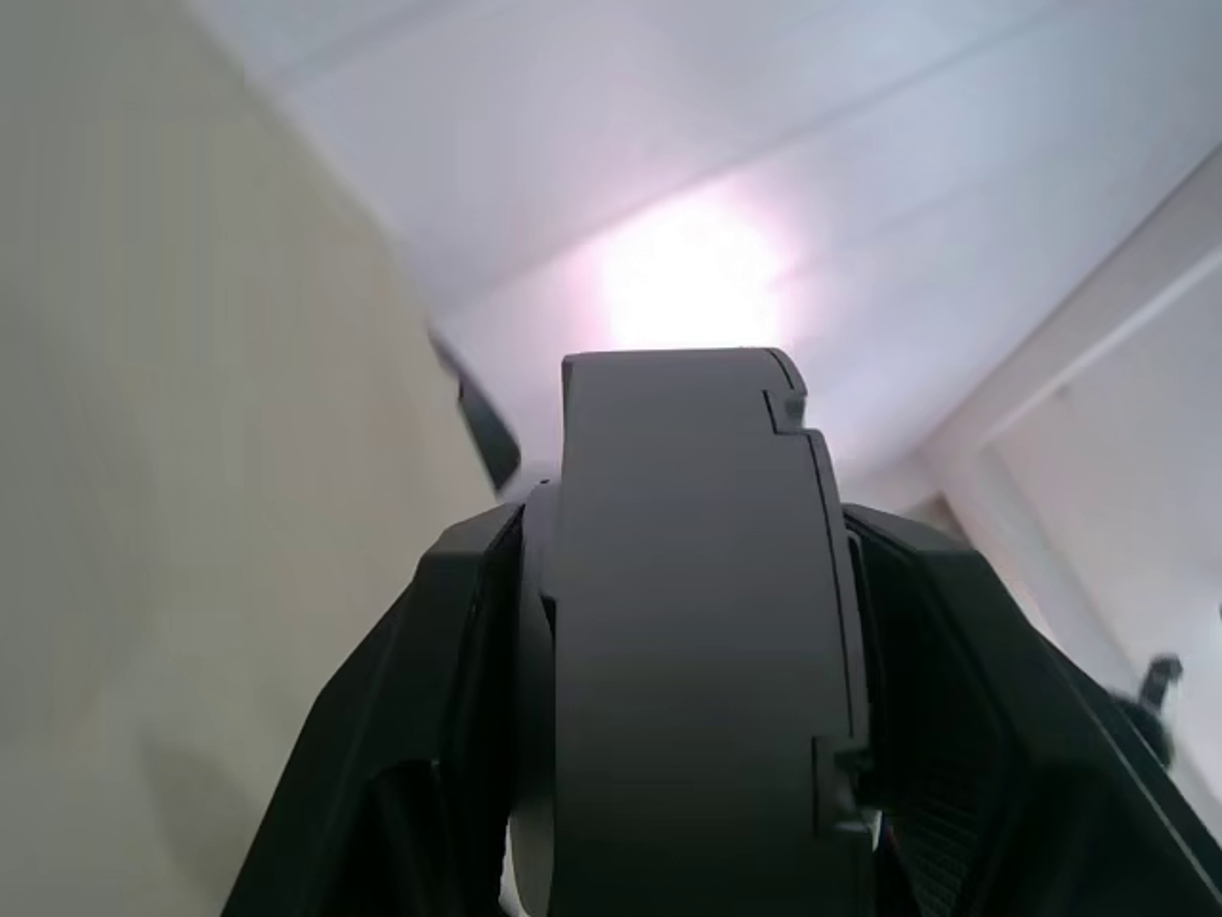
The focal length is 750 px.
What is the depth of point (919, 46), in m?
0.83
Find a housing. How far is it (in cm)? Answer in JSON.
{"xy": [688, 633], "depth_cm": 7.1}
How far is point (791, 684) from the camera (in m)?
0.07
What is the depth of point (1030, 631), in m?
0.07
